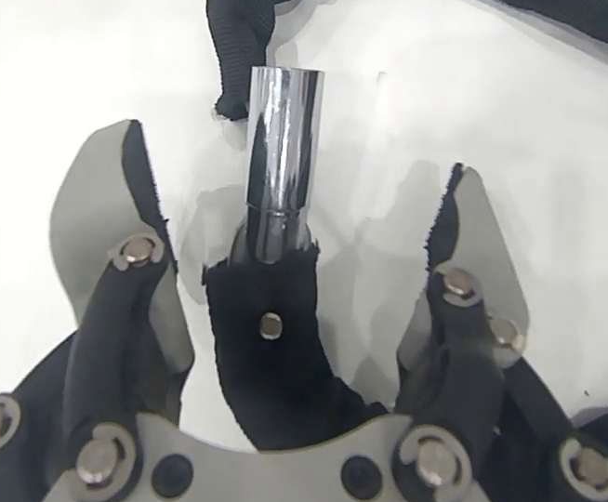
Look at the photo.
[INFO] depth to the spot at [47, 95] (cm): 15.3
[INFO] measured depth of the spot at [560, 133] (cm): 13.8
[INFO] camera range to the spot at [522, 495] (cm): 7.8
[INFO] the spot at [240, 495] camera distance (cm): 6.6
[INFO] the spot at [602, 145] camera distance (cm): 13.7
[INFO] distance camera to the spot at [127, 169] (cm): 9.9
